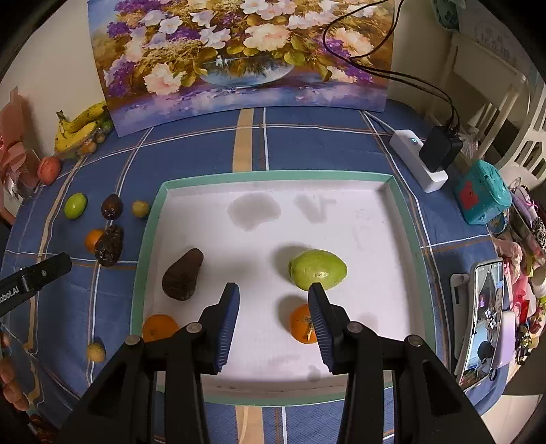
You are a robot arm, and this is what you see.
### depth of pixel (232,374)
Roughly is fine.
It's 0.16 metres away.

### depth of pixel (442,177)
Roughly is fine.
It's 0.23 metres away.

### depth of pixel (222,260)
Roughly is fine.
It's 0.21 metres away.

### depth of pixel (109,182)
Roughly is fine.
It's 0.28 metres away.

